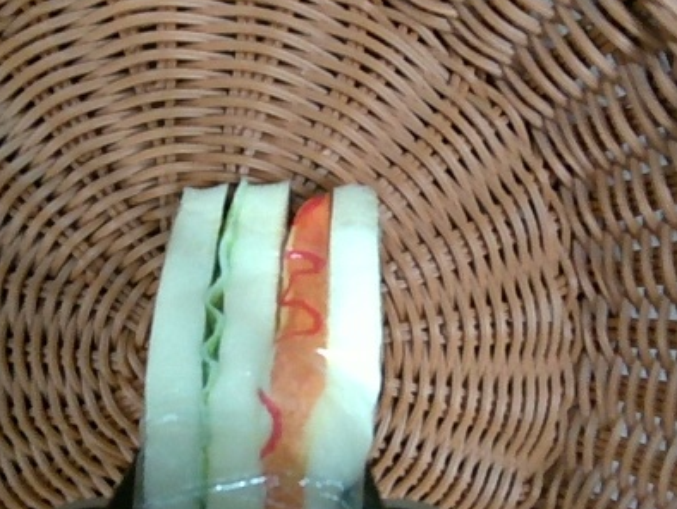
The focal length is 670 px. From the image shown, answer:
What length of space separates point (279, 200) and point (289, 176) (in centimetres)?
1.7

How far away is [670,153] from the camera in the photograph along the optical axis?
0.164 m

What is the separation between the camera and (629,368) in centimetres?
19.0

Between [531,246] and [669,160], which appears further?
[531,246]

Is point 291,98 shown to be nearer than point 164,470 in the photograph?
No

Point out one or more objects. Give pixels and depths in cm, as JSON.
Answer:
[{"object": "woven basket", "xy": [526, 183], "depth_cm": 18.9}, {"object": "sandwich", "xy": [258, 358], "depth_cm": 14.2}]

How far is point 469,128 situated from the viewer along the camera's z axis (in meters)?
0.185

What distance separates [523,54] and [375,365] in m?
0.090

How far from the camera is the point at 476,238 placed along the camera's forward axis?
0.189 m

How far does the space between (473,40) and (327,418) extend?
4.19 inches

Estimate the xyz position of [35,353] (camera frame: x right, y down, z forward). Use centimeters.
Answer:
(-8.4, 2.7, 18.0)

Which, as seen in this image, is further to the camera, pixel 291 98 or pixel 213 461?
pixel 291 98

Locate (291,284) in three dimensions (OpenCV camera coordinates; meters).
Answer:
(-0.011, 0.007, 0.152)

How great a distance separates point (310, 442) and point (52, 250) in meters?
0.093

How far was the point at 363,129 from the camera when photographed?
0.182 metres

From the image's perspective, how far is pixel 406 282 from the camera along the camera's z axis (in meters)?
0.187

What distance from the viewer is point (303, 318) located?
14.8 cm

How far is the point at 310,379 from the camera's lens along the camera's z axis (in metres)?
0.141
